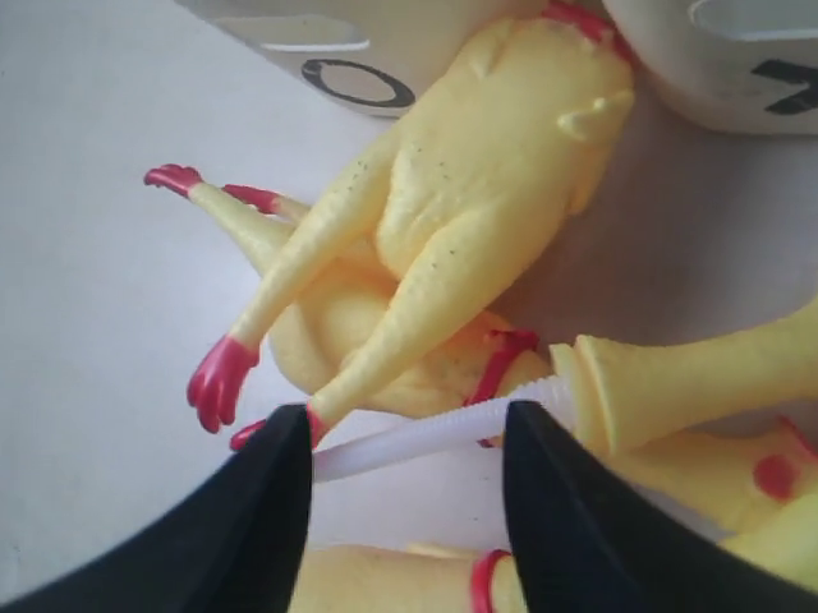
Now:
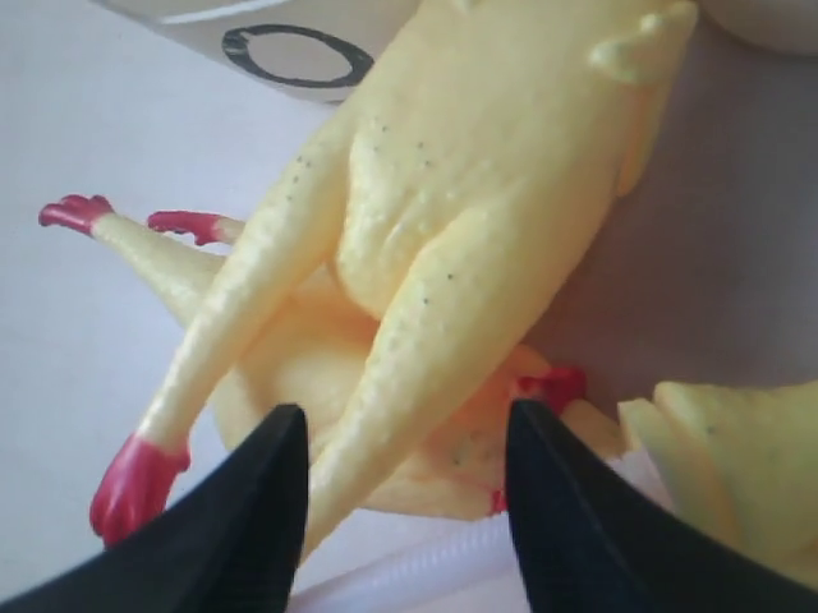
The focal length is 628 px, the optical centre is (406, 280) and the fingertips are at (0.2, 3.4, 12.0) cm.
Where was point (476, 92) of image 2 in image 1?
[482, 134]
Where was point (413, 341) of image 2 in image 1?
[423, 291]
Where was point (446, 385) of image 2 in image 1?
[441, 321]
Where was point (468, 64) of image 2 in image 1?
[479, 114]
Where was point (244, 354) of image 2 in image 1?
[303, 292]
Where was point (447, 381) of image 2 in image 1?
[443, 319]
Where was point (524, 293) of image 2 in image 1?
[498, 269]
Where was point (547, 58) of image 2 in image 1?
[531, 117]
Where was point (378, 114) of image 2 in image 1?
[416, 139]
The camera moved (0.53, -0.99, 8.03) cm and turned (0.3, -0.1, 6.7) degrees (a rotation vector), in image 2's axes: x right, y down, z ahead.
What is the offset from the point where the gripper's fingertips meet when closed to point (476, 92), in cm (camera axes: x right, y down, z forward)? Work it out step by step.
In image 1: (482, 134)
Lens distortion: small
Without the rotation = (482, 134) rotated by (-0.3, 0.1, -6.7) degrees = (466, 130)
Disparity in y = 130 - 92 = 38 px
Pixels from centre = 130 - 280 = -150 px
Depth = (focal length · move down - pixels from centre · move ahead) / disparity = (628 · (-0.99) - (-150) · 8.03) / 38 = (-621.72 - (-1204.5)) / 38 = 582.78 / 38 = 15.3 cm
Right of the camera = (x - centre x) · depth / focal length = (476 - 406) · 15.3 / 628 = 1.7 cm
Down from the camera = (y - centre y) · depth / focal length = (92 - 280) · 15.3 / 628 = -4.6 cm
From the fingertips = (right, down, depth) - fingertips = (1.7, -4.6, 15.3) - (0.2, 3.4, 12.0) = (1.5, -8.0, 3.3) cm
Is that point where the fingertips would close? no
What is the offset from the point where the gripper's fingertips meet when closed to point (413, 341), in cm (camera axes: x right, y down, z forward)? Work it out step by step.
In image 1: (423, 291)
Lens distortion: small
Without the rotation = (423, 291) rotated by (-0.3, 0.1, -6.7) degrees = (425, 292)
Disparity in y = 292 - 341 = -49 px
Pixels from centre = 292 - 280 = 12 px
Depth = (focal length · move down - pixels from centre · move ahead) / disparity = (628 · (-0.99) - 12 · 8.03) / (-49) = (-621.72 - 96.36) / (-49) = -718.08 / (-49) = 14.7 cm
Right of the camera = (x - centre x) · depth / focal length = (413 - 406) · 14.7 / 628 = 0.2 cm
Down from the camera = (y - centre y) · depth / focal length = (341 - 280) · 14.7 / 628 = 1.4 cm
From the fingertips = (right, down, depth) - fingertips = (0.2, 1.4, 14.7) - (0.2, 3.4, 12.0) = (0.0, -2.0, 2.7) cm
Is that point where the fingertips would close? no
